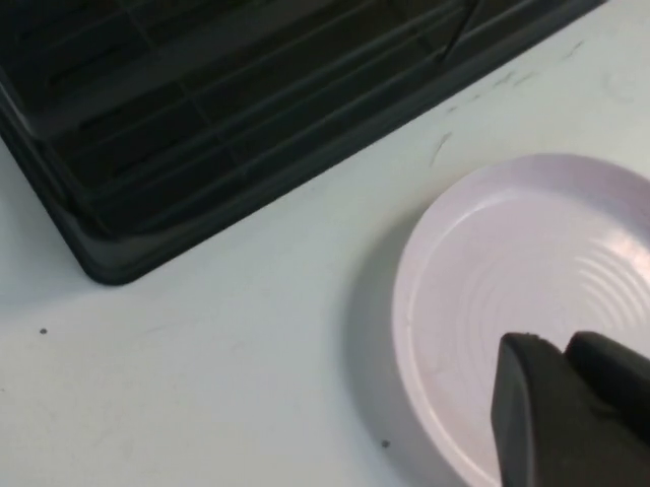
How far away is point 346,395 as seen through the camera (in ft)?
0.967

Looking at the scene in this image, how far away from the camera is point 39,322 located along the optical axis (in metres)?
0.299

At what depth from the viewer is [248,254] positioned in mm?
322

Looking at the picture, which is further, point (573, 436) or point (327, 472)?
point (327, 472)

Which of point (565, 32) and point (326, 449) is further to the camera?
point (565, 32)

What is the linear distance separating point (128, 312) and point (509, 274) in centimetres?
19.7

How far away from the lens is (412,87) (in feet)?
1.135

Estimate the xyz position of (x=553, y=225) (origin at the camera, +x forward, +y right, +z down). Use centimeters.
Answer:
(34.1, 12.9, -1.4)

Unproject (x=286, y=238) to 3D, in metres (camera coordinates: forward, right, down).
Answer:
(0.328, -0.017, -0.007)

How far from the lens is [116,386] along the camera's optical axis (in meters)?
0.289

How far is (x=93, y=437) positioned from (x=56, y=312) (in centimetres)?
6.4

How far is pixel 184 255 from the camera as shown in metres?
0.319

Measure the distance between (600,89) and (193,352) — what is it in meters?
0.290

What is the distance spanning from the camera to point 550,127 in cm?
37.0

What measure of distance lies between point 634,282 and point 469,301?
0.091 meters

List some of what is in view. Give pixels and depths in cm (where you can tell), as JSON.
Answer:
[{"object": "rack", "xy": [152, 152]}, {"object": "plate", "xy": [507, 274], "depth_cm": 32.7}]

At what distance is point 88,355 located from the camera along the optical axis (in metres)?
0.294

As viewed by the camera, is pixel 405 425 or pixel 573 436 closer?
pixel 573 436
